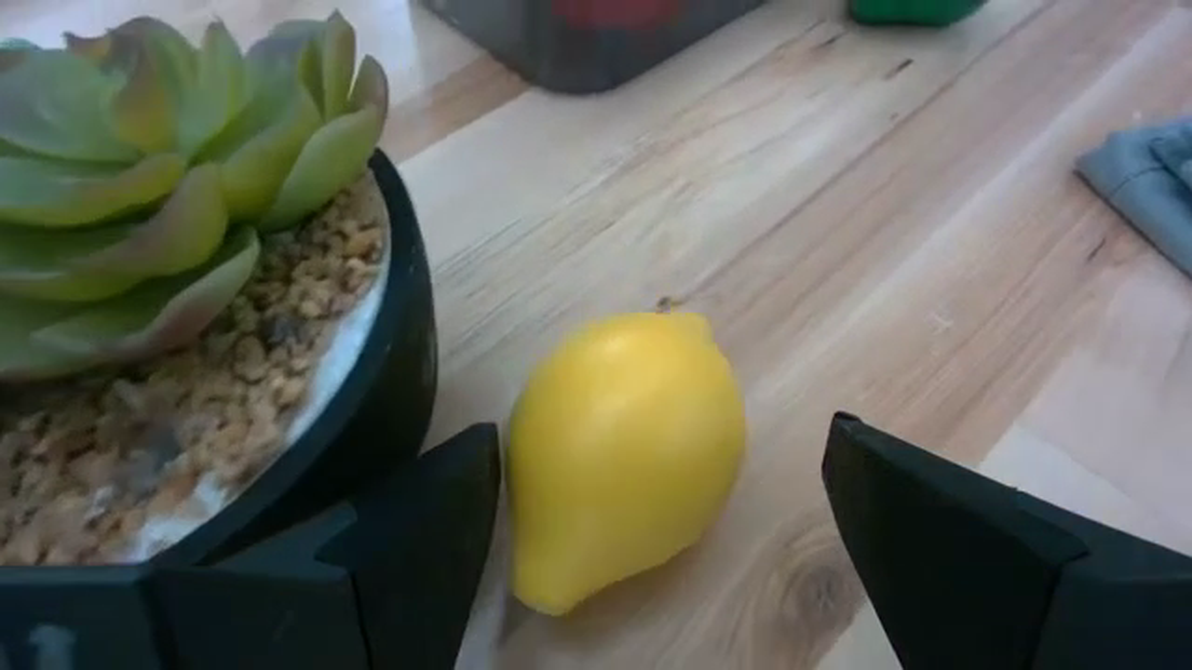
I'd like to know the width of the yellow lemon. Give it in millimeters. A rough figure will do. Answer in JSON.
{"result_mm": 42}
